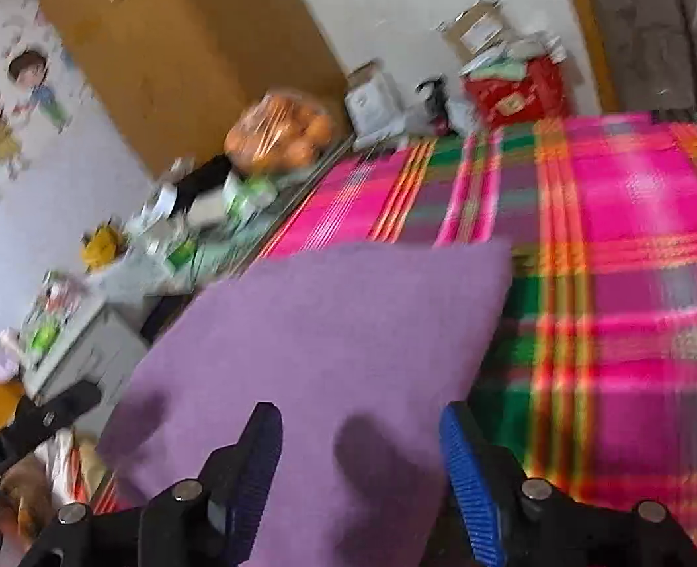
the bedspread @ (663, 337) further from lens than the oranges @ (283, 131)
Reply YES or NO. NO
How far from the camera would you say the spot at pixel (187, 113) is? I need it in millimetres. approximately 1281 millimetres
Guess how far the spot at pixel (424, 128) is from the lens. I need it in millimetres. approximately 1455 millimetres
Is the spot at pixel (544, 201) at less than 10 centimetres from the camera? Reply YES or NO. NO
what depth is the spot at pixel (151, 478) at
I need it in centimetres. approximately 17.5 centimetres
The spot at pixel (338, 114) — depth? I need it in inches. approximately 59.4 inches
